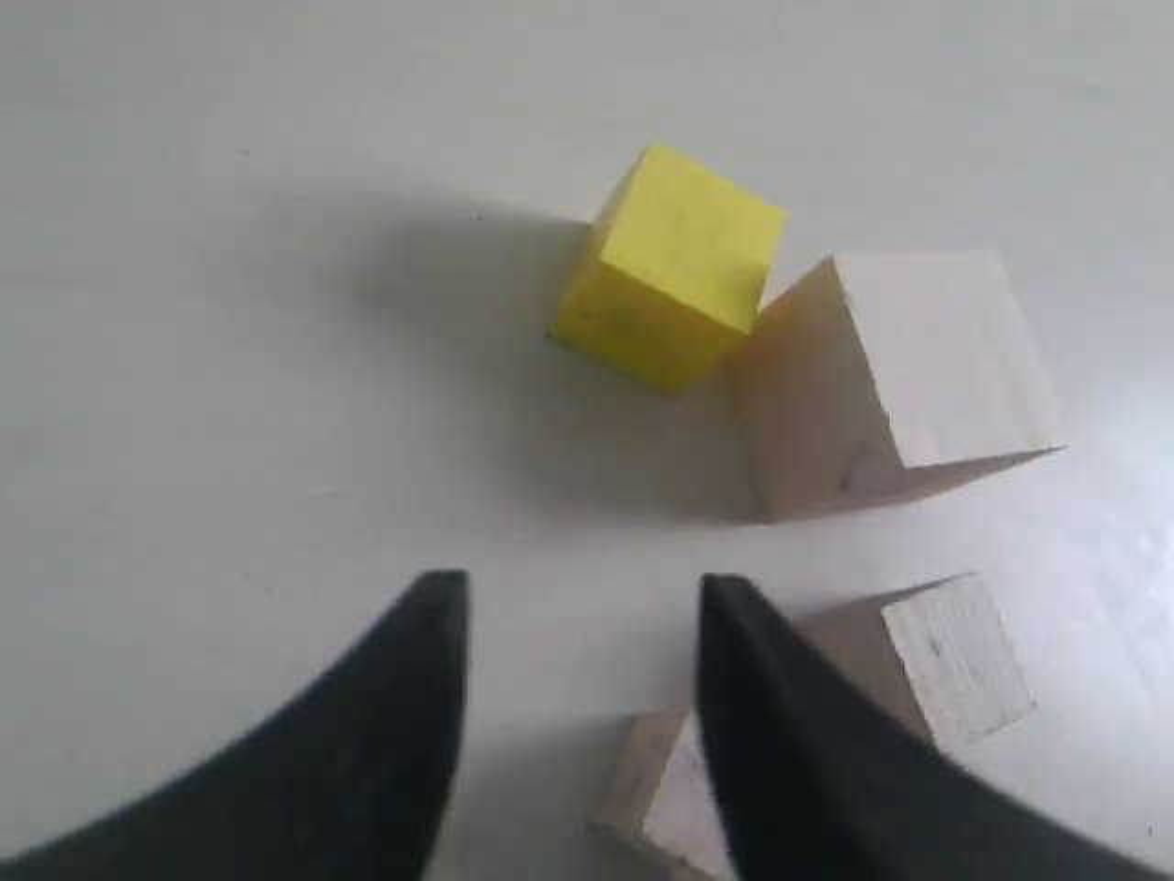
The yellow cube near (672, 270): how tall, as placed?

6.1 centimetres

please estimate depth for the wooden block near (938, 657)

30.8 centimetres

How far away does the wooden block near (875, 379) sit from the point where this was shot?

30.5 centimetres

